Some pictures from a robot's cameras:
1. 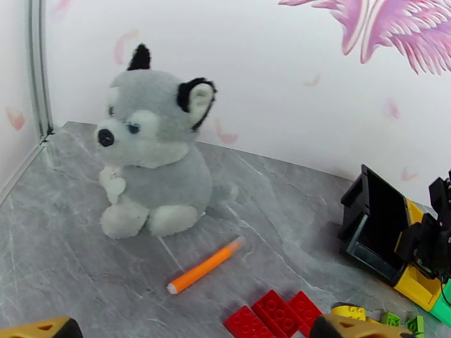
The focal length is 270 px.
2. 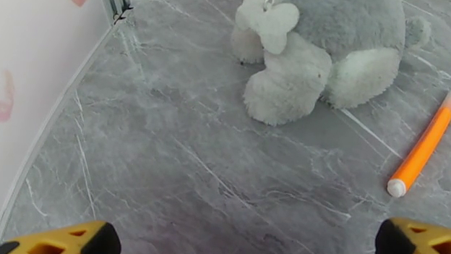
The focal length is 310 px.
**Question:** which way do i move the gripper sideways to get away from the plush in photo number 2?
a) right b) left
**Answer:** b) left

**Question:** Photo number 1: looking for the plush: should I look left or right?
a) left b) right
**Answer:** a) left

